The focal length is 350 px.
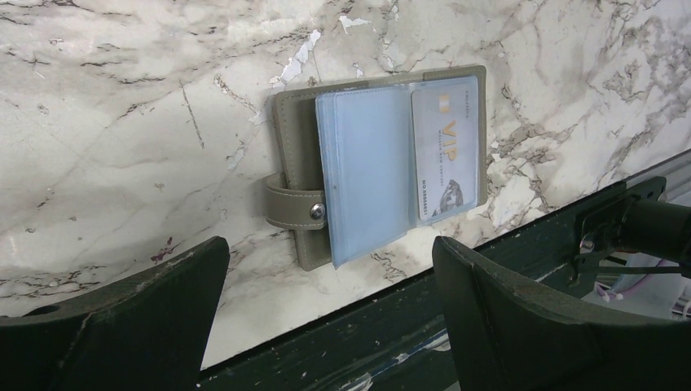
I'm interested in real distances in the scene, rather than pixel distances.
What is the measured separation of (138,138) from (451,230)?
218 millimetres

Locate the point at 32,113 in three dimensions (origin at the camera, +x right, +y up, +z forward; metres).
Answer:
(-0.124, 0.034, 0.137)

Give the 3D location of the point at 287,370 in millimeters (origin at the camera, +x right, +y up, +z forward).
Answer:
(-40, -111, 228)

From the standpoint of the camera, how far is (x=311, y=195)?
184 mm

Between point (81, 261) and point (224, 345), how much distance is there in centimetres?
8.7

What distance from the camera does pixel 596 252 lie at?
395mm

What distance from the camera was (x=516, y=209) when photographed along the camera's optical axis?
0.317 meters

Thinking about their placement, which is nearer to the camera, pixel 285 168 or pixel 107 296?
pixel 107 296

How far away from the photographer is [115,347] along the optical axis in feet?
0.246

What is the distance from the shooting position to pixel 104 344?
0.072 meters

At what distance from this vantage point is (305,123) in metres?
0.185

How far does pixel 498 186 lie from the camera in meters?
0.295

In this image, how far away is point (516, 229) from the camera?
12.94 inches

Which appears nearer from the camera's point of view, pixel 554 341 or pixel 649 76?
pixel 554 341

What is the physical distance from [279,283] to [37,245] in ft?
0.376

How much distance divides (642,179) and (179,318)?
0.542 meters

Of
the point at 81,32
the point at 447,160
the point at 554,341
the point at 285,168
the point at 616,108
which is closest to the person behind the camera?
the point at 554,341

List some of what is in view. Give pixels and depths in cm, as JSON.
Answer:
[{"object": "pale VIP credit card", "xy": [444, 151], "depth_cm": 23.8}, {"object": "card holder", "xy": [293, 130], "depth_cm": 18.3}]
